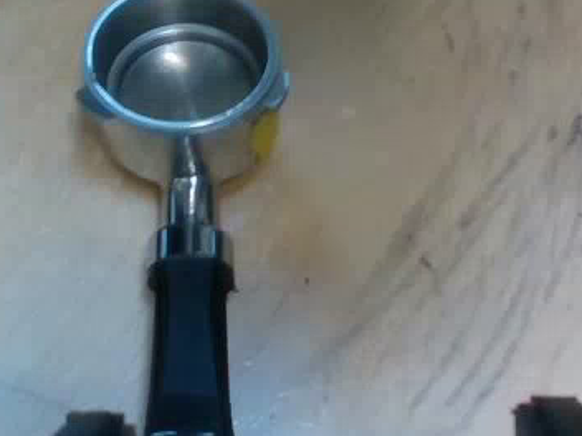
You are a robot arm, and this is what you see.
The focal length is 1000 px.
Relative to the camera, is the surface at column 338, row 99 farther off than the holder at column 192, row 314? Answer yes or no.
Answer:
yes
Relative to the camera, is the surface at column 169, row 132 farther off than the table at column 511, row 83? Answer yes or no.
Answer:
no
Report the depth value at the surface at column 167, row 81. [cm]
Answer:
That's 32.3 cm.
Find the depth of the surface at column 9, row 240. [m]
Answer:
It's 0.312 m away.
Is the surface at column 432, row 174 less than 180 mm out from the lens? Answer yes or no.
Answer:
no
